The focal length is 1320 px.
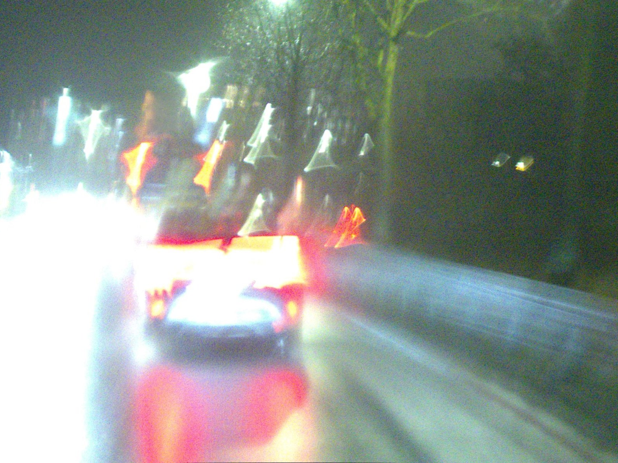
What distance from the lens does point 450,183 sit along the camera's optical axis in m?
45.5

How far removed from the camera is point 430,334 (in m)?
15.7

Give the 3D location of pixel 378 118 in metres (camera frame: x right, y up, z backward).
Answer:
(1.39, 2.26, -26.55)

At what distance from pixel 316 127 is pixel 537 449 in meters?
30.5

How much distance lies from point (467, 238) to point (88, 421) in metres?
34.5

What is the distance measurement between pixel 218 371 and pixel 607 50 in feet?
17.9

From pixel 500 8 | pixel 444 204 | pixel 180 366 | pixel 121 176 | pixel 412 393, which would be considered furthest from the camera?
pixel 444 204

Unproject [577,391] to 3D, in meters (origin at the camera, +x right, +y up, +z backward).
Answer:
(2.17, -1.28, -10.75)

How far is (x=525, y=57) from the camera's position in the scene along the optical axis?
58765mm

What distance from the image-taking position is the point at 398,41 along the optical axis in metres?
26.4

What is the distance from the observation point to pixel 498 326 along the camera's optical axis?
1699cm

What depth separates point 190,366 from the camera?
42.1 feet

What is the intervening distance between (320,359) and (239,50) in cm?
2574

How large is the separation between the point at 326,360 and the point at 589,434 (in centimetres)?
484

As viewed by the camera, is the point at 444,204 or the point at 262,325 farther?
the point at 444,204

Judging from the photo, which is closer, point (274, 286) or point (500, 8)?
point (274, 286)

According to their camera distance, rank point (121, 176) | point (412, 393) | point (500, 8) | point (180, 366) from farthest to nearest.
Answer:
point (121, 176) > point (500, 8) > point (180, 366) > point (412, 393)

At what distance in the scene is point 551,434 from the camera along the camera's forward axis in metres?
8.87

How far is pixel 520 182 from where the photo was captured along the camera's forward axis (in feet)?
135

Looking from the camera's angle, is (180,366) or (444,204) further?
(444,204)

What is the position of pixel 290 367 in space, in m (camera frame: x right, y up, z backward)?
(-0.18, -1.34, -13.06)

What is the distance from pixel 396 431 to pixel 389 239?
57.7 ft

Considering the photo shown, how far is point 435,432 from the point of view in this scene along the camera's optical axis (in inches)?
349
